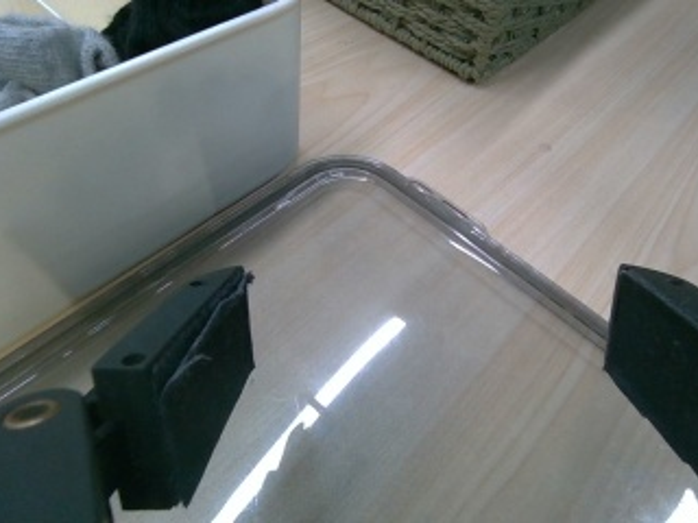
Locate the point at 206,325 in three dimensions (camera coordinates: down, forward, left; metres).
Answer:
(0.011, 0.080, 0.024)

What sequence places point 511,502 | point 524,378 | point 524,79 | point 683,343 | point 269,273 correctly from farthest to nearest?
point 524,79
point 269,273
point 524,378
point 511,502
point 683,343

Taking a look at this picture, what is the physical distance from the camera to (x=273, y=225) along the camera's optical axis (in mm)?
190

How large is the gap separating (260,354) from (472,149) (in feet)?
0.448

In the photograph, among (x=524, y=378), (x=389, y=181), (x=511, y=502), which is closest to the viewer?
(x=511, y=502)

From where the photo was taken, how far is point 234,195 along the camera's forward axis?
189 millimetres

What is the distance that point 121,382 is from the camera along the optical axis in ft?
0.212

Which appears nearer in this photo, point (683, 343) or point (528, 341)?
point (683, 343)

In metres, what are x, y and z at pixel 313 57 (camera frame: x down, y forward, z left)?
(-0.111, 0.257, 0.019)

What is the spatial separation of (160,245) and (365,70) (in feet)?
0.478

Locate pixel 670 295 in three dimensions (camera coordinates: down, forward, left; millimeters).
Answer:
(6, 77, -55)

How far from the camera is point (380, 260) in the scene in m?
0.183

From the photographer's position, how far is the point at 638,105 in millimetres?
245

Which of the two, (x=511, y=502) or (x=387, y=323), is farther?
(x=387, y=323)

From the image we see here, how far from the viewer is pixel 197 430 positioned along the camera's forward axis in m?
0.076

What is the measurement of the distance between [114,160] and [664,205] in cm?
22.1

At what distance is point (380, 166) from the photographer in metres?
0.209

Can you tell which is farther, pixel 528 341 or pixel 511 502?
pixel 528 341

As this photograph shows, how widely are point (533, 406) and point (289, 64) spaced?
14.2 cm

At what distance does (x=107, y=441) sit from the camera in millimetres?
65

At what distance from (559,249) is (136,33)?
0.168 m

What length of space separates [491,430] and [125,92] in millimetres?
143

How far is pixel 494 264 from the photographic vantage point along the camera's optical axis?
7.23 inches
